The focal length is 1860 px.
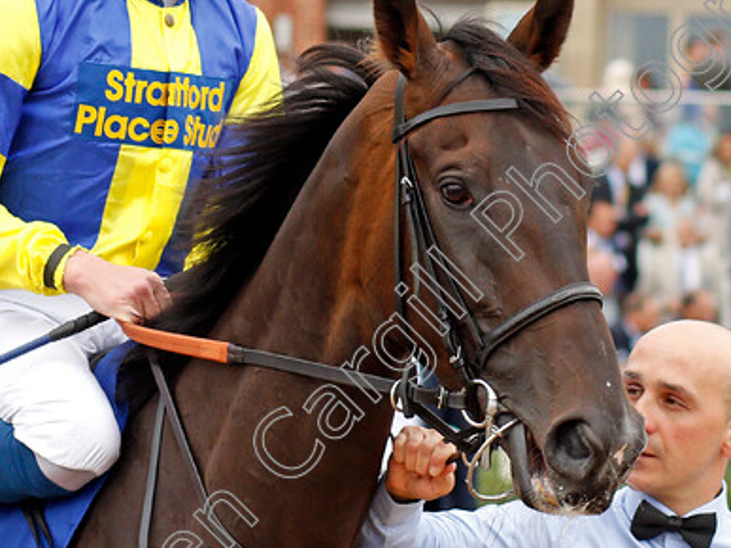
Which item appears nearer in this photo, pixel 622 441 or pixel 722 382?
pixel 622 441

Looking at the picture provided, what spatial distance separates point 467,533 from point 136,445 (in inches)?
21.4

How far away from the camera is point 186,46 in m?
3.20

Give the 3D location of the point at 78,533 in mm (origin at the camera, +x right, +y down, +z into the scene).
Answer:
(-453, 410, 2929)

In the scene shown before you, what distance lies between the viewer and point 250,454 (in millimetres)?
2848

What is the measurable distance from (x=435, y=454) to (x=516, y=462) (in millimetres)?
279

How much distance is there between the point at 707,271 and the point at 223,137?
371 inches

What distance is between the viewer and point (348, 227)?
9.10 feet

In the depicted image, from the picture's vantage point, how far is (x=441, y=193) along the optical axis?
2.58m

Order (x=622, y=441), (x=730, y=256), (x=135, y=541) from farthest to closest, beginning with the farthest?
(x=730, y=256), (x=135, y=541), (x=622, y=441)

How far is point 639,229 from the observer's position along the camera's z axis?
466 inches

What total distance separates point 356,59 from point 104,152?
46 cm

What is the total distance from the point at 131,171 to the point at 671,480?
40.2 inches

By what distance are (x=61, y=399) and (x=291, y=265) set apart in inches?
16.4

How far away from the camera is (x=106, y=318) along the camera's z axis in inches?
118

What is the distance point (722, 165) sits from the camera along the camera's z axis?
514 inches

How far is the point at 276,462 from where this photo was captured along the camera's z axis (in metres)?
2.82

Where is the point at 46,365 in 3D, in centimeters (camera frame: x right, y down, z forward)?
(-51, 15, 297)

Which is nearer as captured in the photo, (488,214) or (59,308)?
(488,214)

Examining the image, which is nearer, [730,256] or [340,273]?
[340,273]

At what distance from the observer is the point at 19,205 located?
313 cm

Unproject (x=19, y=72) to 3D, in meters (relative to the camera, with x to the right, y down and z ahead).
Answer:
(-0.56, -0.33, 3.02)

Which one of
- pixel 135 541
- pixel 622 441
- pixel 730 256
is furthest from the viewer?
pixel 730 256
